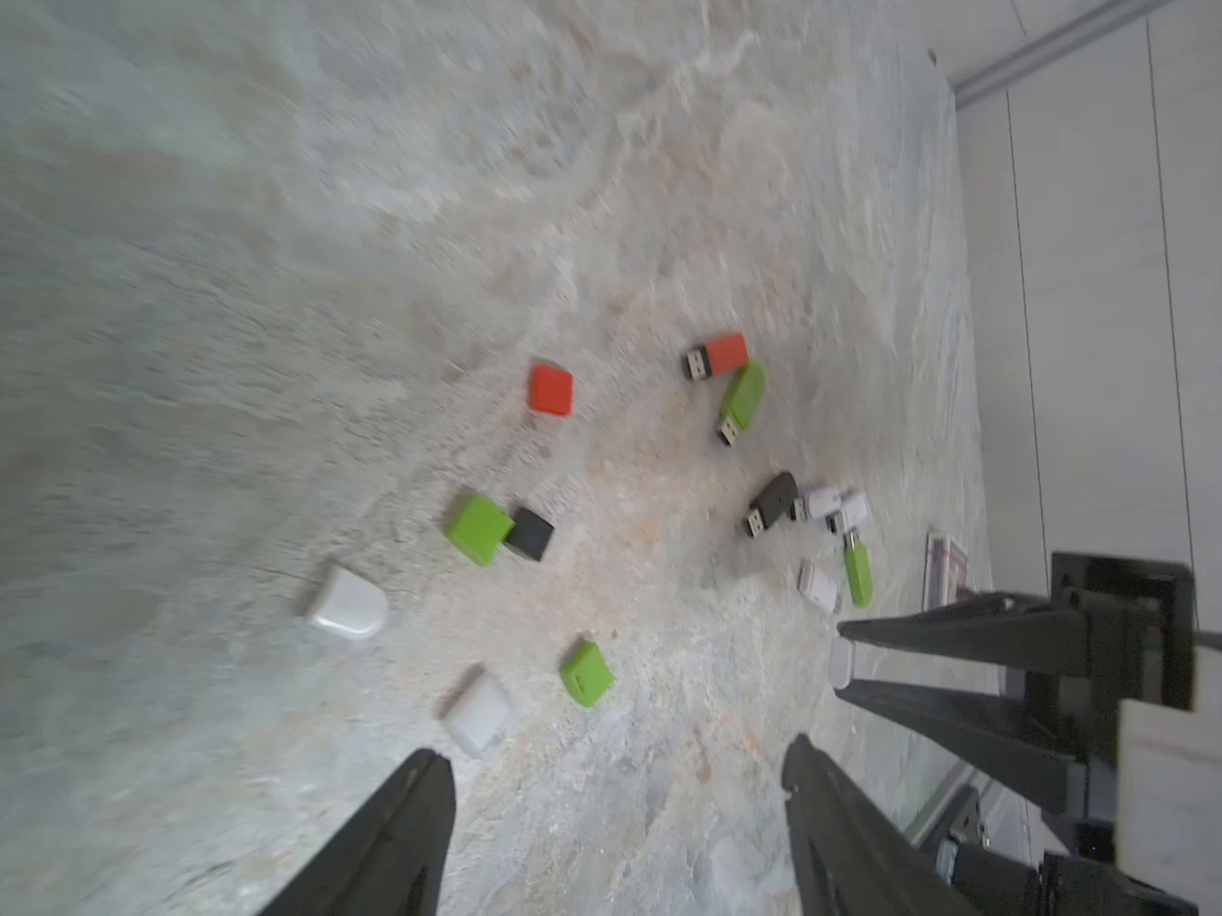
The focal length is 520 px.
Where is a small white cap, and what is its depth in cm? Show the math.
Pixel: (349, 611)
Edge pixels: (321, 592), (381, 625)
Apparent size = sqrt((381 - 321)**2 + (625 - 592)**2) = 68 px
Physical size ~ 1.9 cm
Depth = focal length * physical size / apparent size = 520 * 1.9 / 68 = 14.5 cm
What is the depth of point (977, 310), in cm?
66.9
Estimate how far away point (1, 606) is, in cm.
11.1
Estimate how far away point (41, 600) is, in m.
0.114
